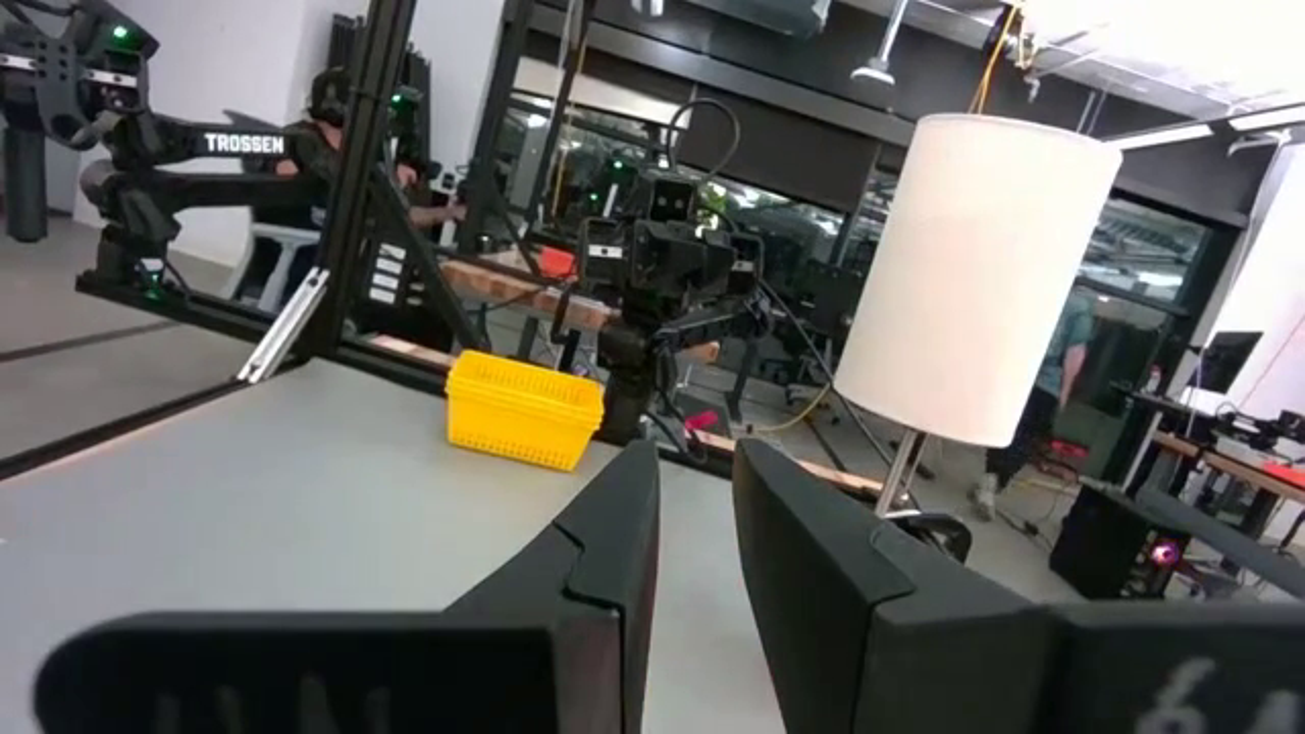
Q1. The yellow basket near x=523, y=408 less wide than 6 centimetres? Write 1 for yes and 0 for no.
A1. 0

